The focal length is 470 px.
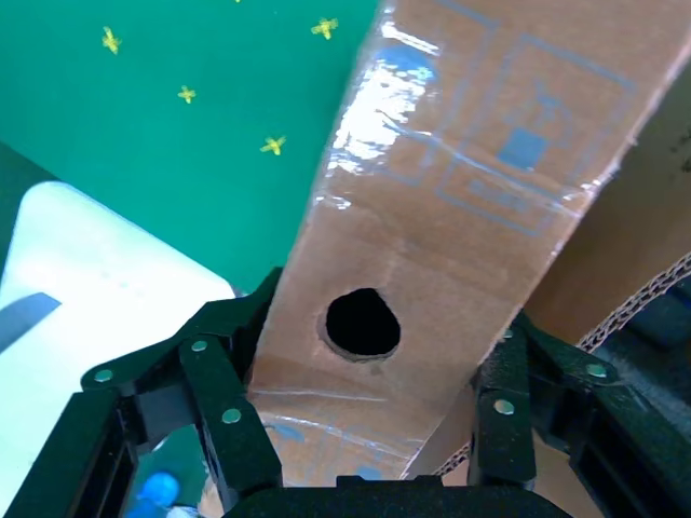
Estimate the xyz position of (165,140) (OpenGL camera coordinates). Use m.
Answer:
(-0.135, 0.089, -0.350)

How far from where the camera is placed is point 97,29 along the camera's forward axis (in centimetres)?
31.8

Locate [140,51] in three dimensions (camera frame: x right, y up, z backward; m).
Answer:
(-0.141, 0.143, -0.320)

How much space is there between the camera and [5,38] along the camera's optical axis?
33.3cm

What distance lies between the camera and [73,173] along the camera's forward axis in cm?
37.8

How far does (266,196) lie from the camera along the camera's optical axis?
35.9 centimetres

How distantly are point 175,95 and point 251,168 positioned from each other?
73mm

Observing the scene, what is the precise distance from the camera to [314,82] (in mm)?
311

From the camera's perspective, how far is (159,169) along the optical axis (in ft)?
1.191

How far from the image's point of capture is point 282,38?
301 mm

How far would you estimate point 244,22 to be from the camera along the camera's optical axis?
300 millimetres

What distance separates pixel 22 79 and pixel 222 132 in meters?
0.160

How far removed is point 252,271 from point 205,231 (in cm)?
5.0

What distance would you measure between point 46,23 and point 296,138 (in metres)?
0.191

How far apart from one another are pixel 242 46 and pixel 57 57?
0.467 ft

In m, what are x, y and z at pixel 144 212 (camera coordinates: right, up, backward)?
(-0.167, 0.039, -0.385)

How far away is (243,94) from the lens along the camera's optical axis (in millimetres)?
323

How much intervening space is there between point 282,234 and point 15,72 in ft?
0.762
